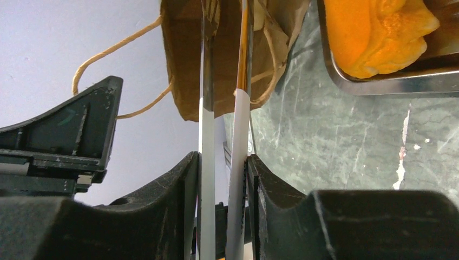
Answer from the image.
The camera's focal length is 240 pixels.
With the camera's rightward direction counted as positive, is the sideways correction the gripper needs to line up with the orange-brown fake bread at column 378, row 29 positive or negative?
a: negative b: positive
b: positive
Which side, left or right, should the arm veer to deliberately nudge the orange-brown fake bread at column 378, row 29?
a: left b: right
b: right
